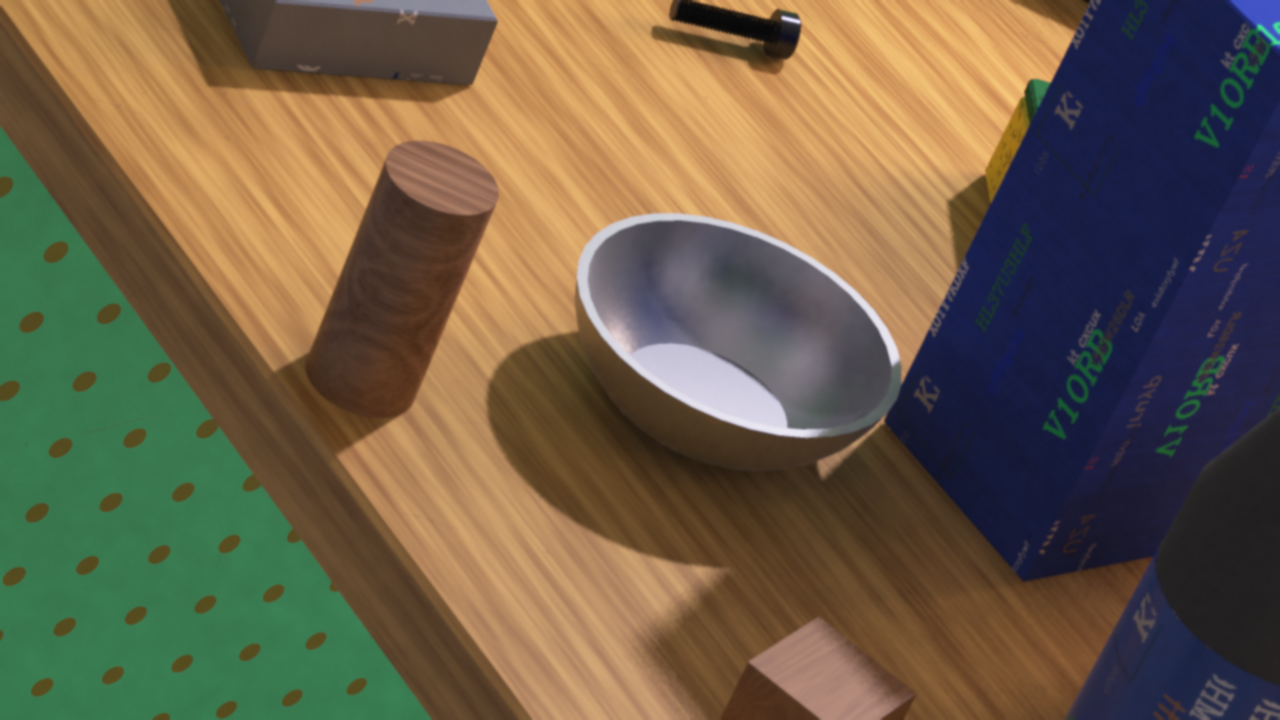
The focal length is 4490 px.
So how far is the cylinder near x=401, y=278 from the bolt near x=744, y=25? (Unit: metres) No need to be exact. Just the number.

0.3

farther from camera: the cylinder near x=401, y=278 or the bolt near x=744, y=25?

bolt

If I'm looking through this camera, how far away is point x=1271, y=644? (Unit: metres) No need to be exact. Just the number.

1.0

